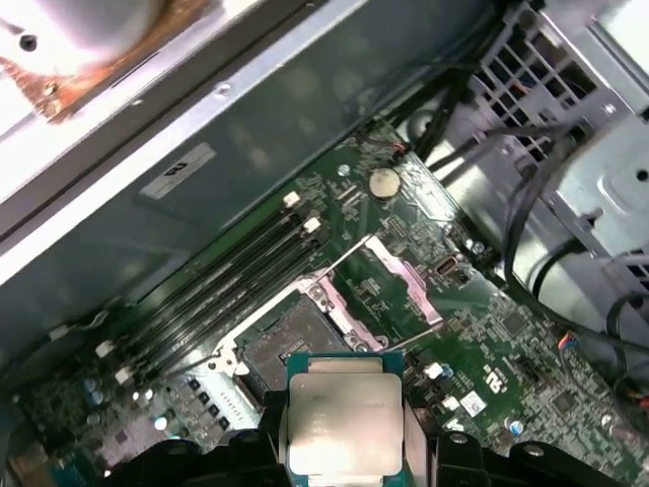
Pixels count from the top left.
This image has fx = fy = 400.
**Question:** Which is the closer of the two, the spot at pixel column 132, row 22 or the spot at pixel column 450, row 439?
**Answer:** the spot at pixel column 450, row 439

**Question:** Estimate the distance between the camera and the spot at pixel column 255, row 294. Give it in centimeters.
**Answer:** 25.8 cm

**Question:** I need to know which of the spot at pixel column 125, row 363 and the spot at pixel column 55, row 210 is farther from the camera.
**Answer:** the spot at pixel column 125, row 363

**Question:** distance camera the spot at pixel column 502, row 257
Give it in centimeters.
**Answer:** 23.4 cm

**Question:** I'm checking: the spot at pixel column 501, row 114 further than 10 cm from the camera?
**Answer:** yes

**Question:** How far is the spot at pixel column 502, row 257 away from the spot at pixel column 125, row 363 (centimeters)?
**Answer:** 23.6 cm

